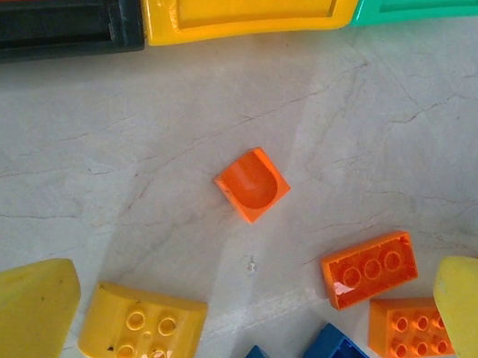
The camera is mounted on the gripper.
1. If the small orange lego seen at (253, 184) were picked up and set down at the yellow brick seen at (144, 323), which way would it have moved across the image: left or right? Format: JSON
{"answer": "left"}
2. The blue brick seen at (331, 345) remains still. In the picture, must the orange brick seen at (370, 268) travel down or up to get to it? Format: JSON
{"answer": "down"}
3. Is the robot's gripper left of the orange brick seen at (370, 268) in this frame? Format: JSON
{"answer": true}
